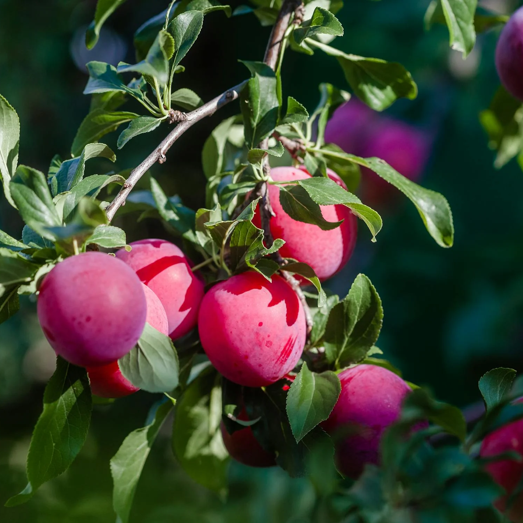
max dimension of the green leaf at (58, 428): 49 mm
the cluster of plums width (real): 134 mm
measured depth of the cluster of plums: 339 mm
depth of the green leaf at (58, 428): 325 mm
